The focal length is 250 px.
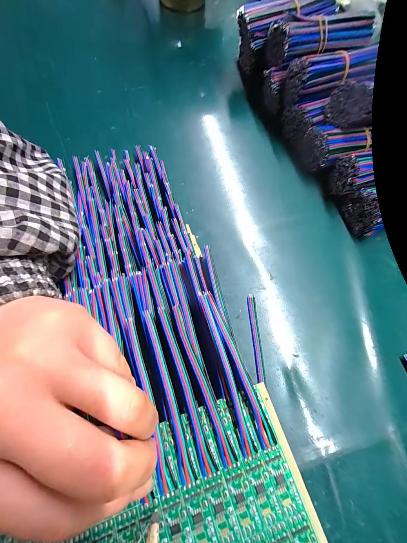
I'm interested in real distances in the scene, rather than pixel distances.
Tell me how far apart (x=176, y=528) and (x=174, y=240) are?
171mm

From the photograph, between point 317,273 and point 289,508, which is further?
point 317,273

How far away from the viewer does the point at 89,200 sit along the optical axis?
21.5 centimetres

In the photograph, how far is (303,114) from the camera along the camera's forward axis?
243 mm

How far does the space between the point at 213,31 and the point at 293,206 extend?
13.79 inches

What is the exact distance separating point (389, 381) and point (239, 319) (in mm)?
128

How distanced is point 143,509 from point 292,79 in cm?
34.9

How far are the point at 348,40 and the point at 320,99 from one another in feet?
0.23

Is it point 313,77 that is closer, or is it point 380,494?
point 380,494

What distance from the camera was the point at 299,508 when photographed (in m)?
0.13

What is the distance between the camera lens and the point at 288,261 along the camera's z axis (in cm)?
22.9

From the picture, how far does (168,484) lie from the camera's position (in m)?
0.13

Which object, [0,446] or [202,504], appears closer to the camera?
[0,446]

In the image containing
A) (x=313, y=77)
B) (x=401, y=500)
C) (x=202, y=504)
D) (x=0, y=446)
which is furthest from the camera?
(x=313, y=77)

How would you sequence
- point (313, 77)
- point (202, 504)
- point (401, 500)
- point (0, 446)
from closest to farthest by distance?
1. point (0, 446)
2. point (202, 504)
3. point (401, 500)
4. point (313, 77)

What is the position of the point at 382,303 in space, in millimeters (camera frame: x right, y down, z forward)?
(158, 28, 218)

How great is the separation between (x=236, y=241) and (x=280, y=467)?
0.553 feet

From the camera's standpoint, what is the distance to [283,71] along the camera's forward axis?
25.2cm

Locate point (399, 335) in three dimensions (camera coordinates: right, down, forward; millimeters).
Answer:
(167, 54, 211)

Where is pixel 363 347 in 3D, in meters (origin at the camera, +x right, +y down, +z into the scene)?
(0.132, 0.063, 0.204)

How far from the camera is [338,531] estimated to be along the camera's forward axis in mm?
164

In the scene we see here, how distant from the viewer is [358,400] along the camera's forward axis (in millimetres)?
191

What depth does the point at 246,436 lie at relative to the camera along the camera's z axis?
14.3 centimetres
